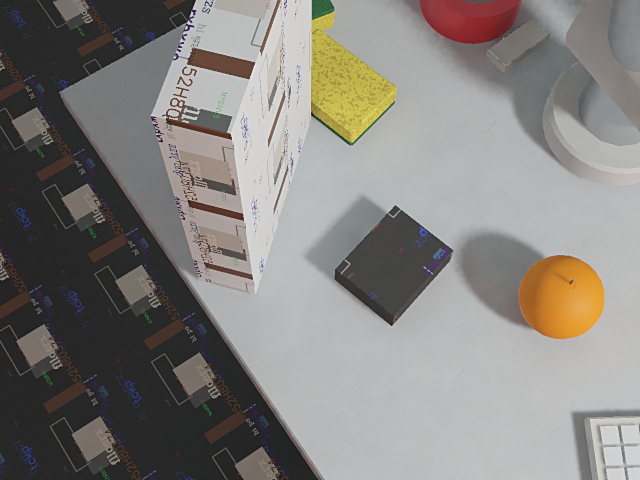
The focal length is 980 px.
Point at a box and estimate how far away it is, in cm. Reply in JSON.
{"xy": [235, 129], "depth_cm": 67.0}
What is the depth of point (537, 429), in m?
0.91
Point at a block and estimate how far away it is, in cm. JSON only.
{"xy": [517, 45], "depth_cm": 105.6}
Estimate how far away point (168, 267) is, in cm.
170.7
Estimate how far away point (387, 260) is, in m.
0.94
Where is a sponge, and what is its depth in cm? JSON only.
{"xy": [346, 90], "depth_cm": 101.3}
